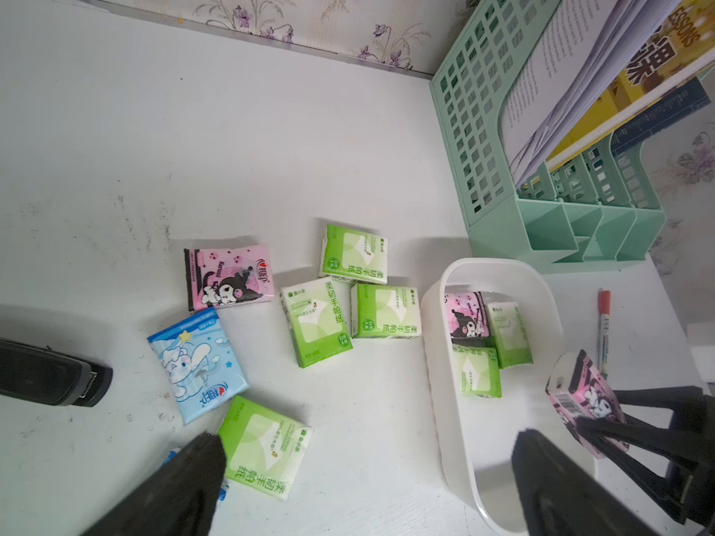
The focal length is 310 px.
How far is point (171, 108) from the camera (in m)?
0.343
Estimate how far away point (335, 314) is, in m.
0.309
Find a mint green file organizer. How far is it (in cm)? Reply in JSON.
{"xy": [585, 218], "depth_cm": 44.5}
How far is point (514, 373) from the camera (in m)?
0.398
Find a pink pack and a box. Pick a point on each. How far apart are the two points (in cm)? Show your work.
Pink pack: at (227, 276), depth ~ 28.3 cm
Box: at (386, 316), depth ~ 32.8 cm
Difference across the image ~ 15.3 cm
Depth difference = 32.8 - 28.3 = 4.5 cm
Straight-line distance = sqrt(difference across the image**2 + depth difference**2) = sqrt(15.3**2 + 4.5**2) = 15.9 cm
